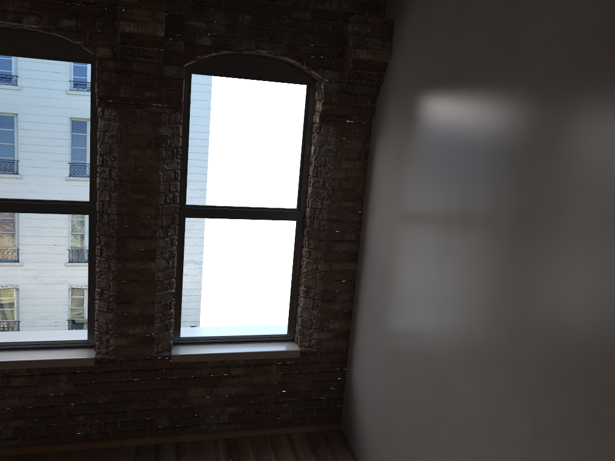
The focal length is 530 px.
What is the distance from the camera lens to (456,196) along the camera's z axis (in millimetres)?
2702

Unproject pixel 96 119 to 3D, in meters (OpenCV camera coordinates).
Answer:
(-1.40, -0.58, 3.53)

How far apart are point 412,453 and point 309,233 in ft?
5.34

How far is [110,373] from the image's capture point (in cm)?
372

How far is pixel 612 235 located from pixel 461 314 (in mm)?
1000

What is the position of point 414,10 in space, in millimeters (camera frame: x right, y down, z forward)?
(651, -1194, 3250)

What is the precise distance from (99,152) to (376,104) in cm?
191

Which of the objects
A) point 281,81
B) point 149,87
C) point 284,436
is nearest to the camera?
point 149,87

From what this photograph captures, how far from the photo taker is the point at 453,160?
275 centimetres

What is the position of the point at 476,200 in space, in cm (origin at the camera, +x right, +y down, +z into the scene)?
(80, -2, 253)

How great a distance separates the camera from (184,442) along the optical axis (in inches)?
155

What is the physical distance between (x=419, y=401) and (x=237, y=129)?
7.09ft

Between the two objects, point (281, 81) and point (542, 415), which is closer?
point (542, 415)

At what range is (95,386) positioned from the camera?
371 centimetres

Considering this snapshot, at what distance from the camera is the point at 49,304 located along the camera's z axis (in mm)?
3696

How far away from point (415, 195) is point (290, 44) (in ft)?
4.37

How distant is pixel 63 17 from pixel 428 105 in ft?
7.31

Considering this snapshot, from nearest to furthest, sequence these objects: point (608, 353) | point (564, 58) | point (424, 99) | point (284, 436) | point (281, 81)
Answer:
point (608, 353) → point (564, 58) → point (424, 99) → point (281, 81) → point (284, 436)

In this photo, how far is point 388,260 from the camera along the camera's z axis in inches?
137

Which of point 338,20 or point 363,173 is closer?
point 338,20

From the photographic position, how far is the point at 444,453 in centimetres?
273

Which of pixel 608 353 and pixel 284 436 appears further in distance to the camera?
pixel 284 436

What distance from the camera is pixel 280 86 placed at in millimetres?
3831
